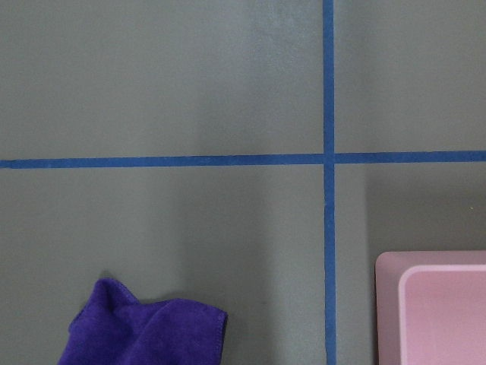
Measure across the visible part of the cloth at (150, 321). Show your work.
Real size: about 14.3 cm
Endpoints: (73, 321), (225, 321)
Size in pixels = 225 - 73 = 152 px
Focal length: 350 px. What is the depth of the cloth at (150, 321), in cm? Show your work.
Distance = focal length * real size / size in pixels = 350 * 14.3 / 152 = 32.9 cm
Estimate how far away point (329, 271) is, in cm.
33.3
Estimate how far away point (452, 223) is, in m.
0.319
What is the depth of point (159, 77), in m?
0.356
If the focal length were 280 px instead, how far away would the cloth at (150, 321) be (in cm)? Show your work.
Distance = focal length * real size / size in pixels = 280 * 14.3 / 152 = 26.3 cm
